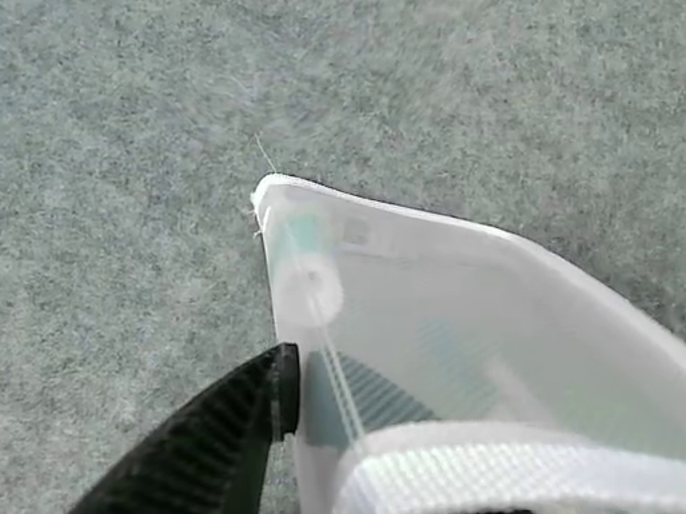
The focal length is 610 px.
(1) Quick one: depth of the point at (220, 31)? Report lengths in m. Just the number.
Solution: 0.271
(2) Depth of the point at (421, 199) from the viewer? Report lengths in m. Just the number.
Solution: 0.284
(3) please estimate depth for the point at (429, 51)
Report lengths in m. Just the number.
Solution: 0.285
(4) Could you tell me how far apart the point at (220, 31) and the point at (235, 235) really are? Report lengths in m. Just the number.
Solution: 0.090
